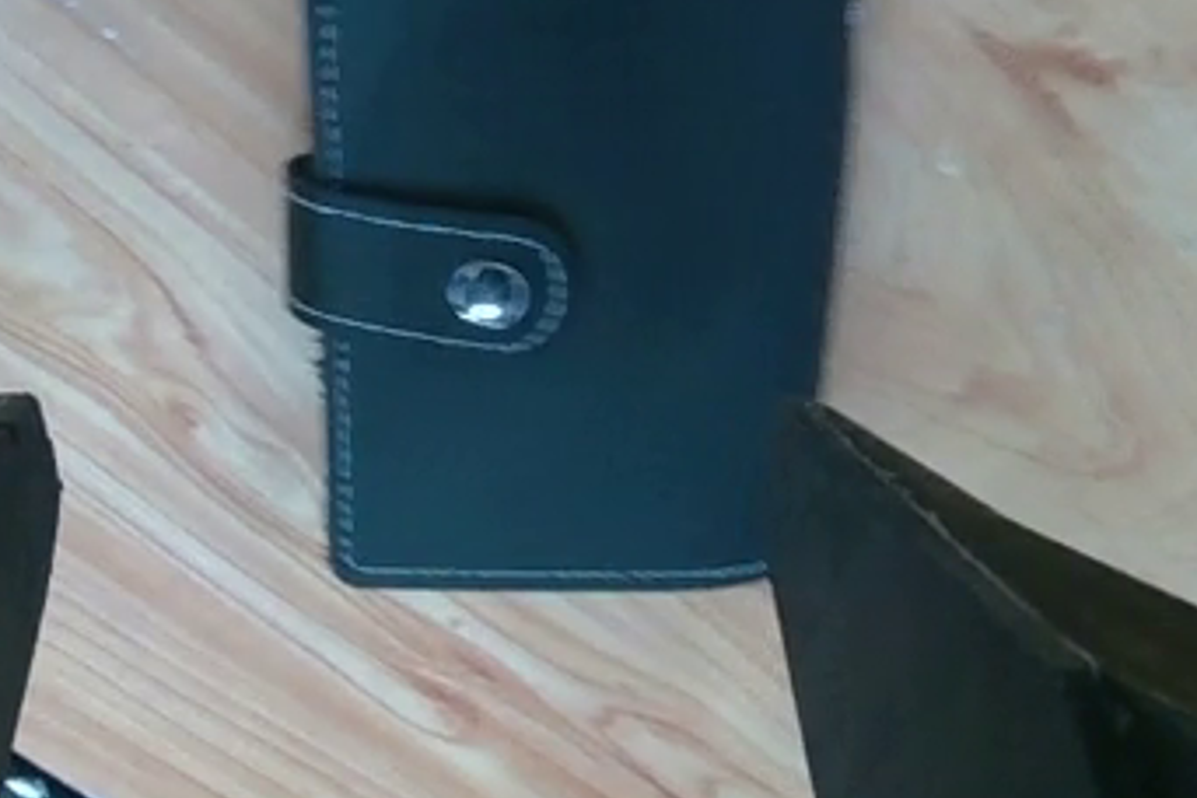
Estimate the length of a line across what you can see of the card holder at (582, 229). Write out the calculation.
Actual span ~ 7.8 cm
Edge pixels: (289, 222), (835, 244)
Span in the image = sqrt((835 - 289)**2 + (244 - 222)**2) = 546 px
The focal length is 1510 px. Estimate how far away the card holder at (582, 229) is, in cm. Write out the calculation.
Distance = focal length * actual span / span in the image = 1510 * 7.8 / 546 = 21.6 cm
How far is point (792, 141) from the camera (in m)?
0.210
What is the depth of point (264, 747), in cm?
26.7
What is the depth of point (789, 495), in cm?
13.7
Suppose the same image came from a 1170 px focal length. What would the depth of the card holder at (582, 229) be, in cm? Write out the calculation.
Distance = focal length * actual span / span in the image = 1170 * 7.8 / 546 = 16.7 cm
